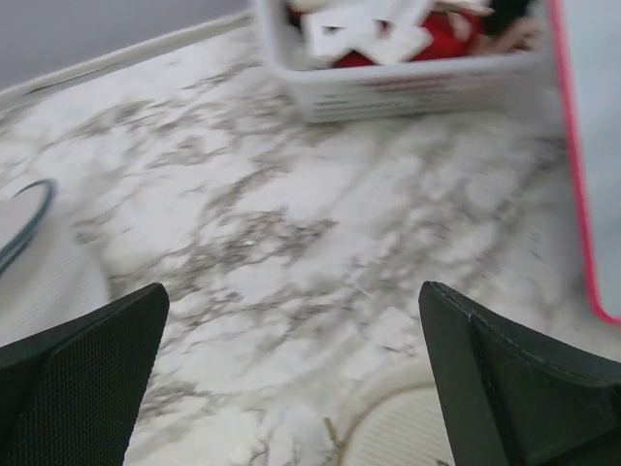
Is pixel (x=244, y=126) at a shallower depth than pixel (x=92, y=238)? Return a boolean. false
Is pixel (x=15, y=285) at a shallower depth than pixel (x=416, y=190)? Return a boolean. true
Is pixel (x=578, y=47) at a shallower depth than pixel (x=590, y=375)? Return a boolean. false
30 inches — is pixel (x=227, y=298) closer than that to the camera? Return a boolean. true
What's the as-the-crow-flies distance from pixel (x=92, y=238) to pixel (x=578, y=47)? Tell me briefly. The estimated distance from pixel (x=578, y=47) to pixel (x=92, y=238) is 18.5 inches.
